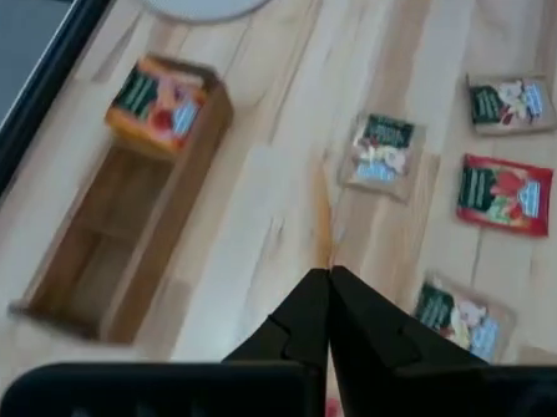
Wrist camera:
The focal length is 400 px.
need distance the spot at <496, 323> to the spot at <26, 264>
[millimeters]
412mm.

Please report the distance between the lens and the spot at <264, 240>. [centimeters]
35.8cm.

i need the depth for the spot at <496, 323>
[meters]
0.306m.

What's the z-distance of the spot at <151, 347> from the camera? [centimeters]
33.8cm.

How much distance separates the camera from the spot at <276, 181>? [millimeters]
377mm.

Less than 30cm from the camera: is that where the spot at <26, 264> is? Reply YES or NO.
NO.

